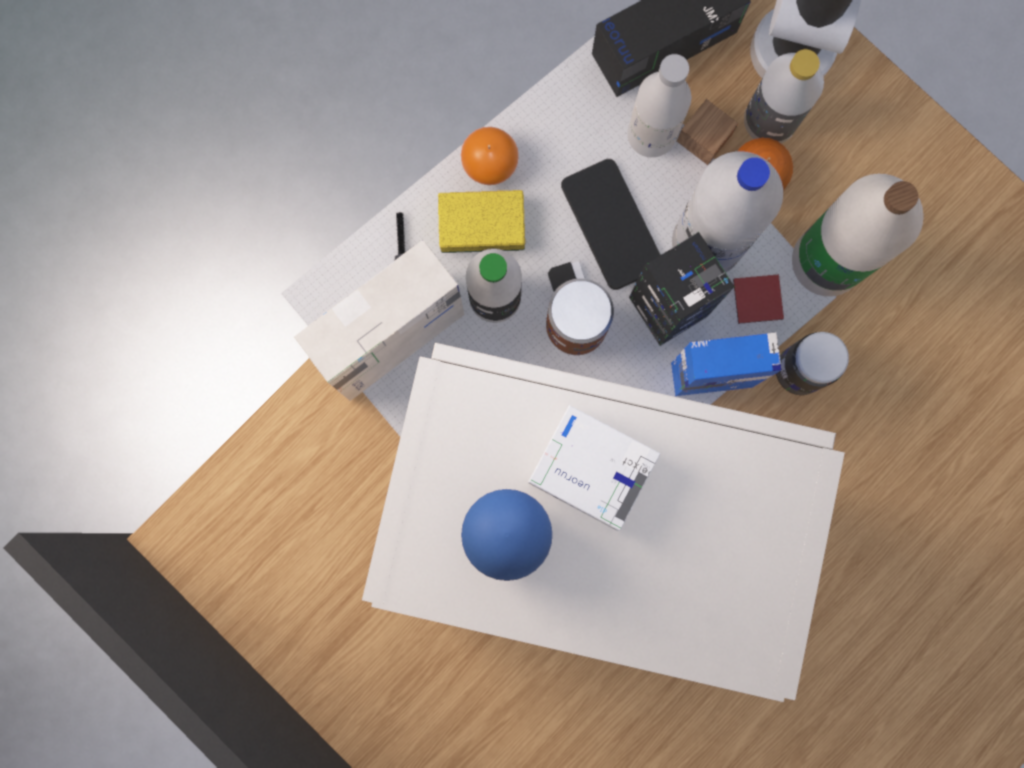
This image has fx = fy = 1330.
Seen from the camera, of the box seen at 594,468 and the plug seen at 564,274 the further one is the plug.
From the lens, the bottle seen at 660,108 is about 4.8ft away.
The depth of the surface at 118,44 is 8.2ft.
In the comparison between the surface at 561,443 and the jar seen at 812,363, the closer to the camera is the surface at 561,443.
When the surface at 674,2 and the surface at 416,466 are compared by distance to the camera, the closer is the surface at 416,466.
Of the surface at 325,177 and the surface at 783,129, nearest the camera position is the surface at 783,129.
